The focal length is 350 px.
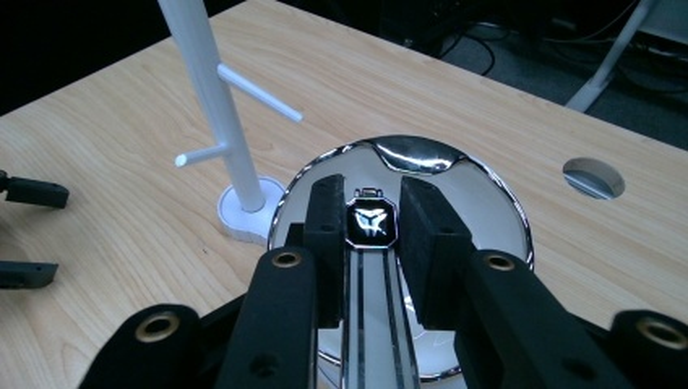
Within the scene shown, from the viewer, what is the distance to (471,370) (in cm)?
7.0

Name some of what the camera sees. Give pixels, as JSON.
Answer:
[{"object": "bowl", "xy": [477, 201]}]

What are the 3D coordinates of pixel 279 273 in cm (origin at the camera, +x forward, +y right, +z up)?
(6.8, -1.2, -1.5)

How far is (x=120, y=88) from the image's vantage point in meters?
0.430

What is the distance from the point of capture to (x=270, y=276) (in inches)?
2.65

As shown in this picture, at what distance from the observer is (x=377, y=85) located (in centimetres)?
40.8

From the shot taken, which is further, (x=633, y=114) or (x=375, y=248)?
(x=633, y=114)

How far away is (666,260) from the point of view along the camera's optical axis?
25.9cm

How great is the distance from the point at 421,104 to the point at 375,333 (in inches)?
13.44

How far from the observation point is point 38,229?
0.304 m

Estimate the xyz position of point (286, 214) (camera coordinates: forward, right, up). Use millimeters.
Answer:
(194, -31, -11)

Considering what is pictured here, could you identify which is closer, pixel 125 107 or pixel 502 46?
pixel 125 107

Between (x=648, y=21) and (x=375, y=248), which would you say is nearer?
(x=375, y=248)

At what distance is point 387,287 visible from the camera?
0.288ft

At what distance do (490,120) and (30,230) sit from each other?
1.443ft

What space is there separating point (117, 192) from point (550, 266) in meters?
0.373

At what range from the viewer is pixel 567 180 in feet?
1.071
